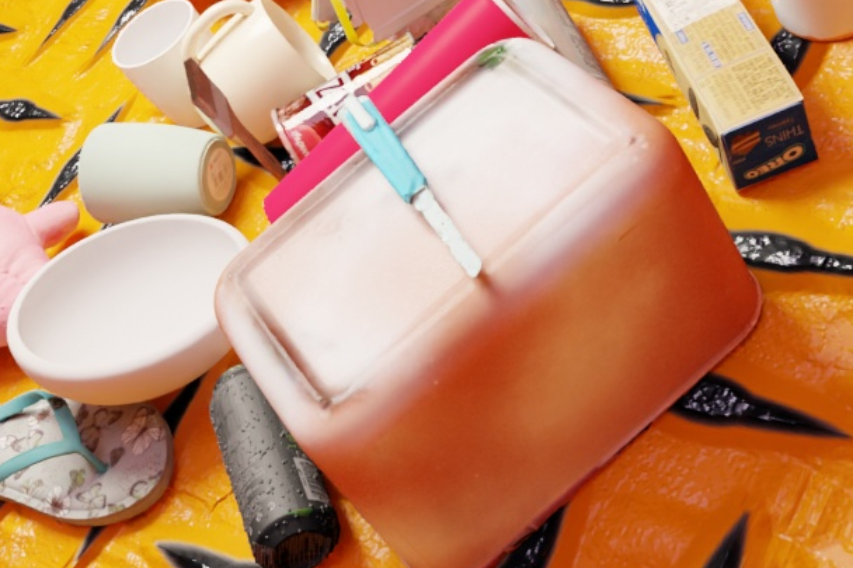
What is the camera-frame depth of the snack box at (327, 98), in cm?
96.0
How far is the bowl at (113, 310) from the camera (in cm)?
90.2
